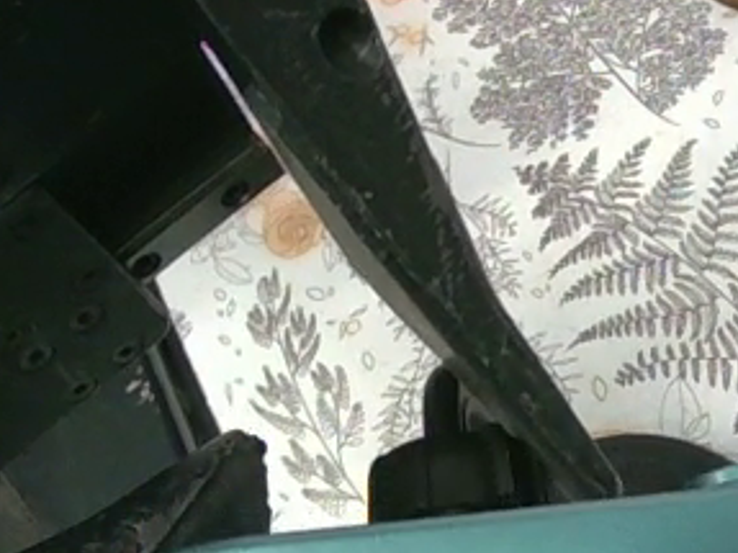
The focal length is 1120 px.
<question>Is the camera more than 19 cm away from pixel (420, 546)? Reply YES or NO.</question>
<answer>NO</answer>
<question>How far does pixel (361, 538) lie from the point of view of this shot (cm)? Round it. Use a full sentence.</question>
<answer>The scene depth at pixel (361, 538) is 9 cm.</answer>
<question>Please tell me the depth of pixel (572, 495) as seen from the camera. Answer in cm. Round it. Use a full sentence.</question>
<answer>The range from the camera to pixel (572, 495) is 16 cm.</answer>
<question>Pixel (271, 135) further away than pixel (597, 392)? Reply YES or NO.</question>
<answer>NO</answer>
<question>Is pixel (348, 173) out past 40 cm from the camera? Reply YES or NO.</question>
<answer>NO</answer>
